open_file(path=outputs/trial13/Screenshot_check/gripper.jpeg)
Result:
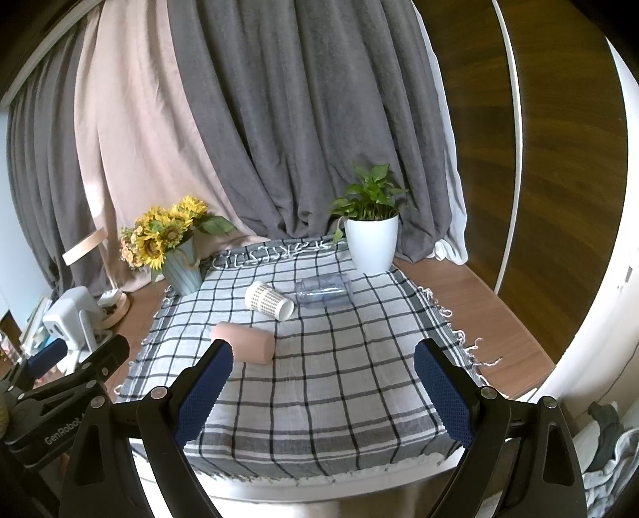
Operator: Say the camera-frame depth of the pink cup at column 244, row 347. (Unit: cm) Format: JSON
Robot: {"answer_cm": 40.7}
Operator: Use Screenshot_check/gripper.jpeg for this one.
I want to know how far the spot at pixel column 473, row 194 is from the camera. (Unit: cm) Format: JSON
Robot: {"answer_cm": 52.3}
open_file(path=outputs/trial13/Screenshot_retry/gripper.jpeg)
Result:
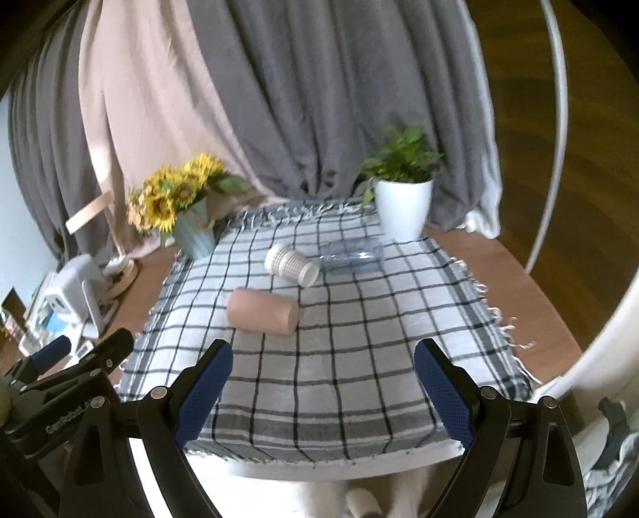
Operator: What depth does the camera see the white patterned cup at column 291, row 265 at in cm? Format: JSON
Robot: {"answer_cm": 46.7}
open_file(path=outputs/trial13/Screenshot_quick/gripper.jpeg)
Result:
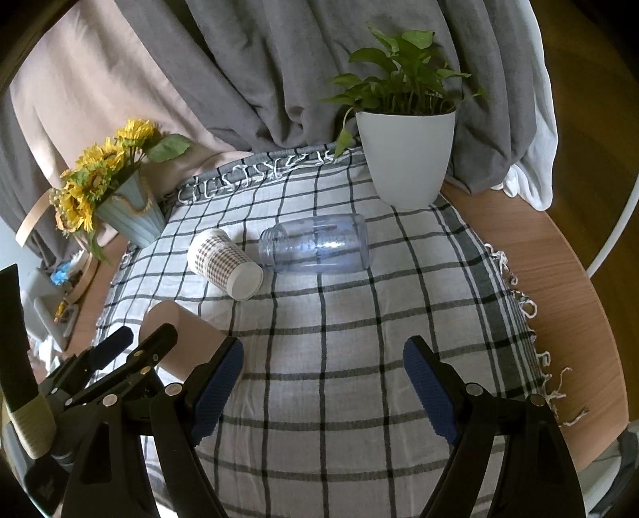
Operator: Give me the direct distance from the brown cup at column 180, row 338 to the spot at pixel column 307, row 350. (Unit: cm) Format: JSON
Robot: {"answer_cm": 13.0}
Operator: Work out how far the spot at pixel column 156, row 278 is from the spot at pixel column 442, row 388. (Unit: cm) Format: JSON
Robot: {"answer_cm": 46.7}
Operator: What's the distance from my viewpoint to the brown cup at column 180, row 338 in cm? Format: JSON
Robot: {"answer_cm": 17.5}
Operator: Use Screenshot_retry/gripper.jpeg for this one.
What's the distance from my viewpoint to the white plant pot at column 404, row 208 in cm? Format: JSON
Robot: {"answer_cm": 51.4}
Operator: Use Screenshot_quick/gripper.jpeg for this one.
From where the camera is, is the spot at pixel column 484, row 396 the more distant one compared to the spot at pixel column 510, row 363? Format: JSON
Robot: {"answer": false}
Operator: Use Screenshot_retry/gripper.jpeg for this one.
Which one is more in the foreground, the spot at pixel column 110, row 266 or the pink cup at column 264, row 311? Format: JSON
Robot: {"answer": "pink cup at column 264, row 311"}
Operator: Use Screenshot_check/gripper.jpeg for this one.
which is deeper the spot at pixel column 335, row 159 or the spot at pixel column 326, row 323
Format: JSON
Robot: {"answer": "spot at pixel column 335, row 159"}
